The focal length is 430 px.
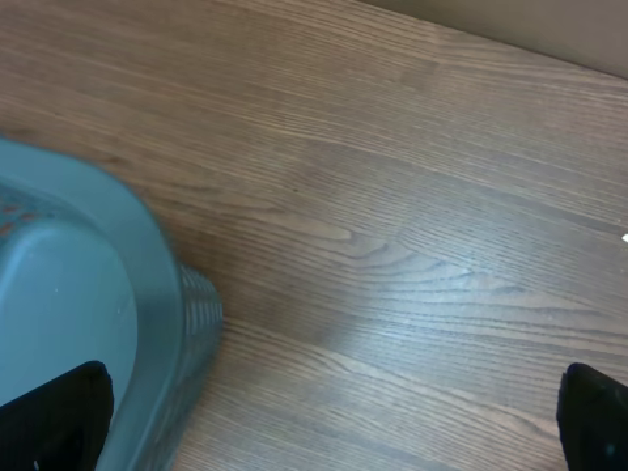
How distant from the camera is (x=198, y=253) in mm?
451

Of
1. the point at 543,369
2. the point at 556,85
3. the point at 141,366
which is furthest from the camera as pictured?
the point at 556,85

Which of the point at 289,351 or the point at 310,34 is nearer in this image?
the point at 289,351

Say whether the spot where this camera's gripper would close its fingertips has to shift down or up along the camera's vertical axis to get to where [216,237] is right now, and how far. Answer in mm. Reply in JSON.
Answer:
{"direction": "up", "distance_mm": 32}

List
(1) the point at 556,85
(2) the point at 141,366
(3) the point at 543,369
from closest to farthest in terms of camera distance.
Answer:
(2) the point at 141,366, (3) the point at 543,369, (1) the point at 556,85

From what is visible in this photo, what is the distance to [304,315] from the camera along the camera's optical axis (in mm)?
437

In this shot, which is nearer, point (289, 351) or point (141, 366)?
point (141, 366)

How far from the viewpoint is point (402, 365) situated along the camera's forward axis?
1.397 ft

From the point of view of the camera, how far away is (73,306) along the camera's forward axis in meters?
0.43

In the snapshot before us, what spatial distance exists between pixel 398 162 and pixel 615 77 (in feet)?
0.85

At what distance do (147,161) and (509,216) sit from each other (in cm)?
39.3

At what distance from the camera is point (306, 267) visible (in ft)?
1.46

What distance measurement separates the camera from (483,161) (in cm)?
44.8

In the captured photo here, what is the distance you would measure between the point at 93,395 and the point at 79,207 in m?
0.10

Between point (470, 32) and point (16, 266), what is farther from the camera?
point (470, 32)

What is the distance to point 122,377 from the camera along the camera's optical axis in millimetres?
416

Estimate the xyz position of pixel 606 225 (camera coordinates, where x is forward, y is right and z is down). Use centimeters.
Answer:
(43.3, 30.8, -1.0)

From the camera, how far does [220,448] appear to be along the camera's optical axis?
1.392ft

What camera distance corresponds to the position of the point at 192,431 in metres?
0.43

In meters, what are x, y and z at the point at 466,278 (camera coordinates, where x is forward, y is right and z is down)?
(0.434, 0.158, 0.044)

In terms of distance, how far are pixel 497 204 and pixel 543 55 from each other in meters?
0.18

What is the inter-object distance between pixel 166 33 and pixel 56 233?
0.25 metres

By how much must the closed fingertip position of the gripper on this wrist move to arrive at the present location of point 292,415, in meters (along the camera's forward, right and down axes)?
(0.330, -0.024, 0.146)

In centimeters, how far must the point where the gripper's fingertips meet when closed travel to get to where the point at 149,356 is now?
9.4

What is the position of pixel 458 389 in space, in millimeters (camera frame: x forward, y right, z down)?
(420, 146, 155)

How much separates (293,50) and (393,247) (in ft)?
0.81

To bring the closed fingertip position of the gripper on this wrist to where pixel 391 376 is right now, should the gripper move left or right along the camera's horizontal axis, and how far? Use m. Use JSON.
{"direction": "right", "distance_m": 0.076}
